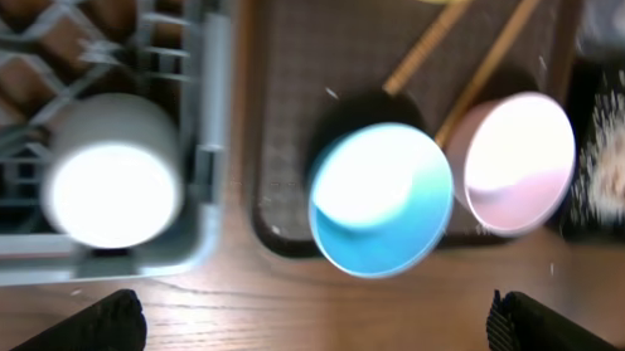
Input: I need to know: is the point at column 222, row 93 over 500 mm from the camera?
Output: no
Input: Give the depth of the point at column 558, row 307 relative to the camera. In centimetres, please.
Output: 47.9 cm
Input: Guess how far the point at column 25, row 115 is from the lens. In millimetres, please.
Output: 253 mm
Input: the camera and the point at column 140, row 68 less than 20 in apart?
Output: yes
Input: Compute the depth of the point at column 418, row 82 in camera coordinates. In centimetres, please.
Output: 34.5 cm
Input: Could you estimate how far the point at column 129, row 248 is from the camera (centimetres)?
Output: 22.6 cm
